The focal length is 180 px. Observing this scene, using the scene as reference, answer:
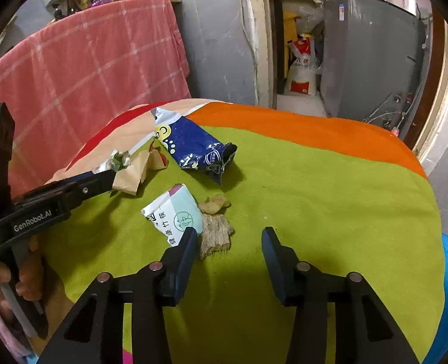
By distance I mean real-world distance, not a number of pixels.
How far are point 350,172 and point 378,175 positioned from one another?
30 millimetres

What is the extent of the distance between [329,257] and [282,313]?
0.147 ft

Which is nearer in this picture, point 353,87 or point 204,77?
point 204,77

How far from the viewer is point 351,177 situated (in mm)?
126

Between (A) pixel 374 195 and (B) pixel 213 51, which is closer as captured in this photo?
(A) pixel 374 195

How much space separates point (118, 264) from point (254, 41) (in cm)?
59.0

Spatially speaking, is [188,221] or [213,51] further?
[213,51]

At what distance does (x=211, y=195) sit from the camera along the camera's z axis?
0.466 feet

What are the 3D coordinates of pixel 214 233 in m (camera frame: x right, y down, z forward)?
(-0.006, 0.034, 0.119)

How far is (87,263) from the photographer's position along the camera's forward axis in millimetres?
109

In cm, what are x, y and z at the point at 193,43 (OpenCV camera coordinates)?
(-10.2, -44.7, 45.8)

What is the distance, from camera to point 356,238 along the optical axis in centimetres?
9.3

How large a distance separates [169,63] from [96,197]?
0.411m

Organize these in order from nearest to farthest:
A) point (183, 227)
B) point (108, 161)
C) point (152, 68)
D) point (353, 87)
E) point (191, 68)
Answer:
point (183, 227) < point (108, 161) < point (152, 68) < point (191, 68) < point (353, 87)

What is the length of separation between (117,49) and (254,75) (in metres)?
0.416

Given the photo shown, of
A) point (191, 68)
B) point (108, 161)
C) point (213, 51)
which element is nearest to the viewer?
point (108, 161)

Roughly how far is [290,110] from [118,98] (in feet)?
3.560

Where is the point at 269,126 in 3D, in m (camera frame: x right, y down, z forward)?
(0.048, -0.059, 0.185)

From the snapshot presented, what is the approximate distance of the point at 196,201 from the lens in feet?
0.455

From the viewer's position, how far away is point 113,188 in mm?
146

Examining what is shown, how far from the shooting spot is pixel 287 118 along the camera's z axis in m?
0.192

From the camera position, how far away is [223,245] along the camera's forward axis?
0.114 meters

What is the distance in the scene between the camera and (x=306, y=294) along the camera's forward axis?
0.183ft
